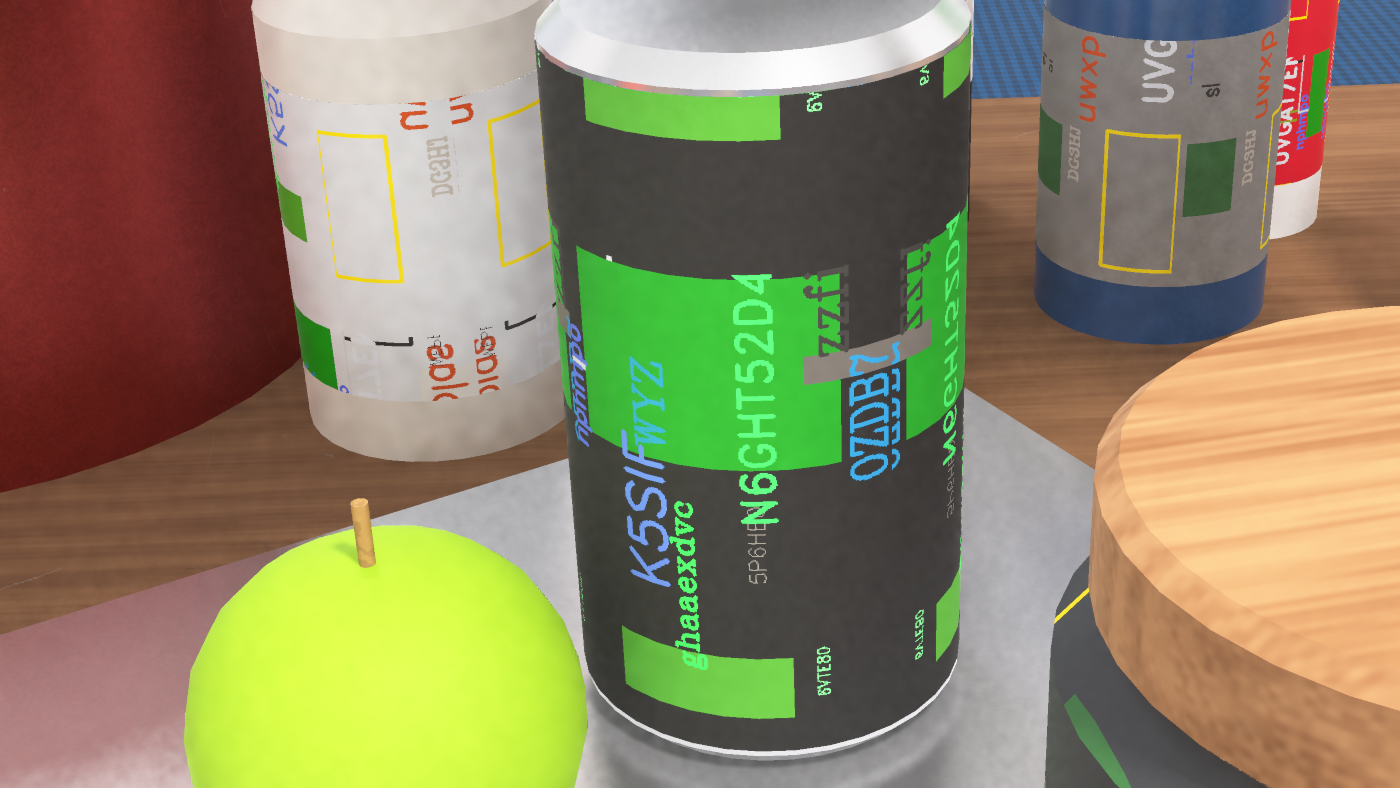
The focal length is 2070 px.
the can seen at (762, 357)-the point at (1089, 453) closer to camera: the can seen at (762, 357)
the can seen at (762, 357) distance from the point at (366, 39): 146 millimeters
lens-to-point at (415, 728) distance: 284 millimeters
